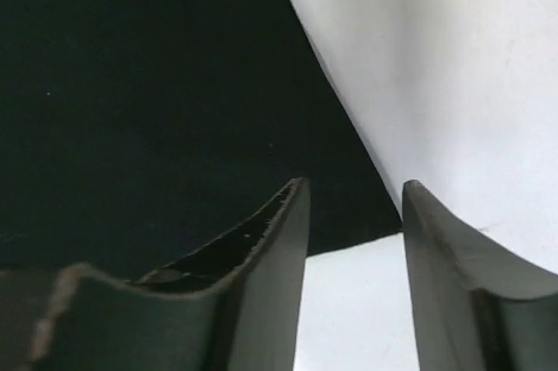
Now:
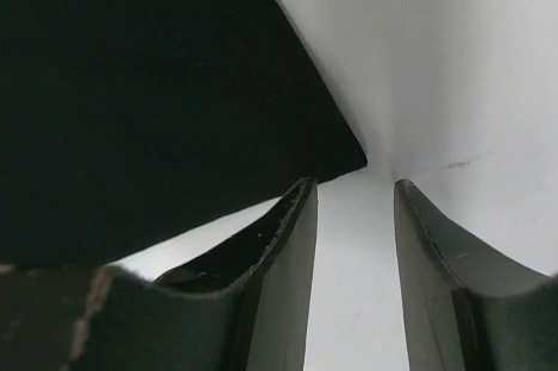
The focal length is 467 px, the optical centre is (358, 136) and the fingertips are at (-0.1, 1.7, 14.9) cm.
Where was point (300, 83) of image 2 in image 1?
[353, 163]
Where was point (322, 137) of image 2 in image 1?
[368, 206]
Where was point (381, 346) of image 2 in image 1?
out of view
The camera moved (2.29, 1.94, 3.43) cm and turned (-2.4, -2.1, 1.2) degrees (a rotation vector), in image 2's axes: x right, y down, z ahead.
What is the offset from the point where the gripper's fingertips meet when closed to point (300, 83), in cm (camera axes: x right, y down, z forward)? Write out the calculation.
Same point in image 1: (353, 163)
Lens distortion: small
With the camera's turn undone = (353, 163) rotated by (2.4, 2.1, -1.2) degrees = (370, 143)
Parallax in x = 370 - 300 = 70 px
Pixels from centre = 370 - 358 = 12 px
Depth = (focal length × move right - pixels from centre × move ahead) / parallax = (467 × 2.29 - 12 × 3.43) / 70 = (1069.43 - 41.16) / 70 = 1028.27 / 70 = 14.7 cm
Right of the camera = (x - centre x) × depth / focal length = (300 - 358) × 14.7 / 467 = -1.8 cm
Down from the camera = (y - centre y) × depth / focal length = (83 - 136) × 14.7 / 467 = -1.7 cm
Offset = (right, down, depth) - fingertips = (-1.8, -1.7, 14.7) - (-0.1, 1.7, 14.9) = (-1.7, -3.4, -0.2) cm
Between the fingers? no
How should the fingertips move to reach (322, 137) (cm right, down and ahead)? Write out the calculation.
Same point in image 1: (368, 206)
Lens distortion: small
With the camera's turn undone = (368, 206) rotated by (2.4, 2.1, -1.2) degrees = (386, 186)
Parallax in x = 386 - 322 = 64 px
Pixels from centre = 386 - 358 = 28 px
Depth = (focal length × move right - pixels from centre × move ahead) / parallax = (467 × 2.29 - 28 × 3.43) / 64 = (1069.43 - 96.04) / 64 = 973.39 / 64 = 15.2 cm
Right of the camera = (x - centre x) × depth / focal length = (322 - 358) × 15.2 / 467 = -1.2 cm
Down from the camera = (y - centre y) × depth / focal length = (137 - 136) × 15.2 / 467 = 0.0 cm
Offset = (right, down, depth) - fingertips = (-1.2, 0.0, 15.2) - (-0.1, 1.7, 14.9) = (-1.1, -1.7, 0.3) cm
Between the fingers? maybe
